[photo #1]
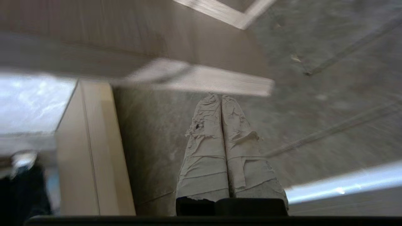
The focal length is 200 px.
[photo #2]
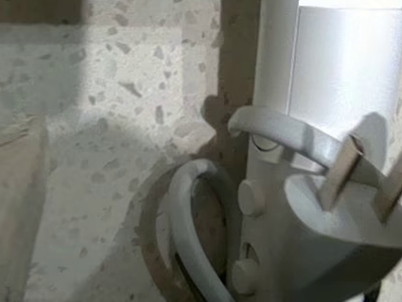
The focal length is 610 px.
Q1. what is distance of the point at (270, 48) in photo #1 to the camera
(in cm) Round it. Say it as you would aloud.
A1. Thirty-one centimetres.

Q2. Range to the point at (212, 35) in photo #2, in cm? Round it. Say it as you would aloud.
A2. Twenty-seven centimetres.

